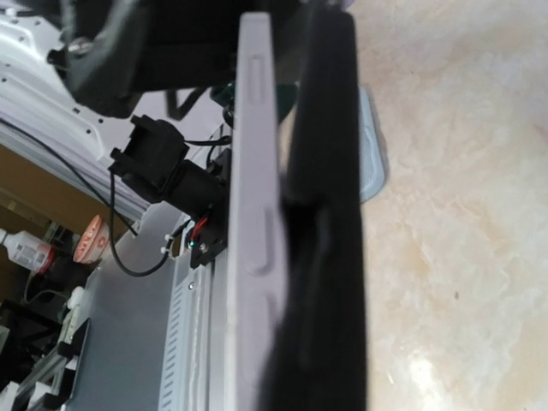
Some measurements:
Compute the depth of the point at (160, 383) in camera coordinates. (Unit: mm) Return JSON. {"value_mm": 450}
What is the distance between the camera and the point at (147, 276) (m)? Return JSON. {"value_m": 0.652}
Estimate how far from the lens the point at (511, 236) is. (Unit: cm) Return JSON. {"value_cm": 22.9}
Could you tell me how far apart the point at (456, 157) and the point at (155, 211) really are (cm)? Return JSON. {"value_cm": 61.5}
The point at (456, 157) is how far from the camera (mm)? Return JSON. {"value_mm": 292}
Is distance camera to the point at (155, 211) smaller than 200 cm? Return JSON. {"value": true}
